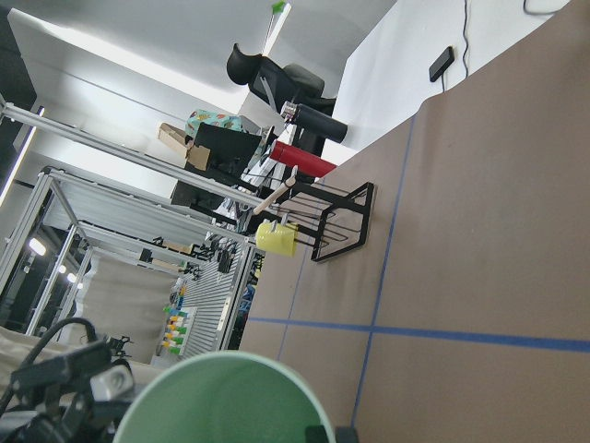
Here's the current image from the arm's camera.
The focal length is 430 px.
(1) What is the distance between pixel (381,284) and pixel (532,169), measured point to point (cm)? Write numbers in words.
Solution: thirty-three centimetres
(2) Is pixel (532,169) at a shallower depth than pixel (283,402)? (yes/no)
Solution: no
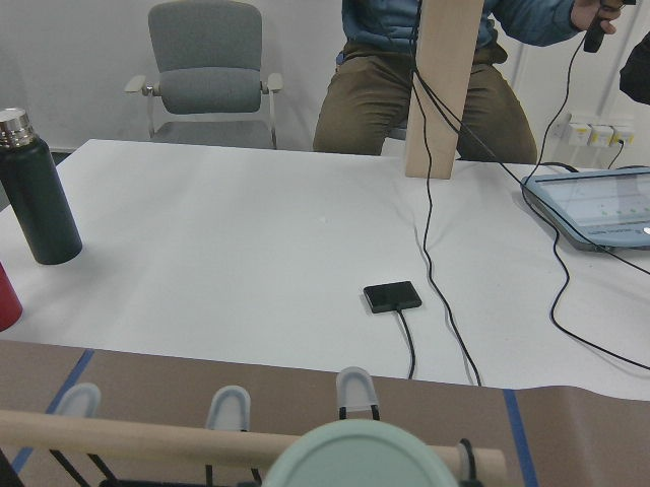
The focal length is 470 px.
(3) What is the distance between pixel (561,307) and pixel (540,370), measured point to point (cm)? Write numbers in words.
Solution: fourteen centimetres
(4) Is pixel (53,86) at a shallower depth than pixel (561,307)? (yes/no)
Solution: no
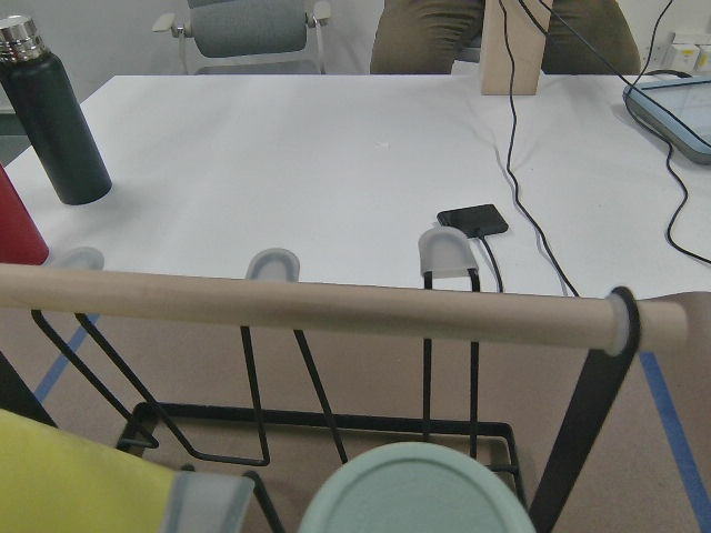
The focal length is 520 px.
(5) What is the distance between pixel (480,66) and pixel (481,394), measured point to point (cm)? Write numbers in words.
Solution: seventy-three centimetres
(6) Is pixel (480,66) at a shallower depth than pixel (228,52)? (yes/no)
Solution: yes
